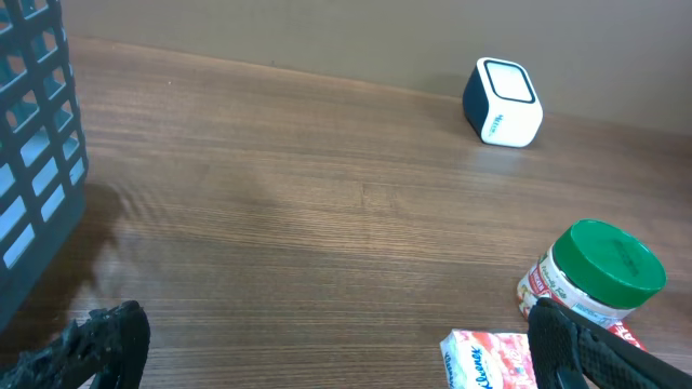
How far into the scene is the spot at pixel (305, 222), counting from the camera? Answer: Somewhere near 33.3 centimeters.
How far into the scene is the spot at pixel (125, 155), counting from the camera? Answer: Somewhere near 35.4 centimeters.
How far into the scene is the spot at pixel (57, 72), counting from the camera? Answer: Somewhere near 24.7 centimeters.
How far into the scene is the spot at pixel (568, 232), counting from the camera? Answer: Somewhere near 26.2 centimeters.
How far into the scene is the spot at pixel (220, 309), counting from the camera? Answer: Somewhere near 25.3 centimeters.
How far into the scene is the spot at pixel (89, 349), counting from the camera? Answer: Somewhere near 6.8 centimeters.
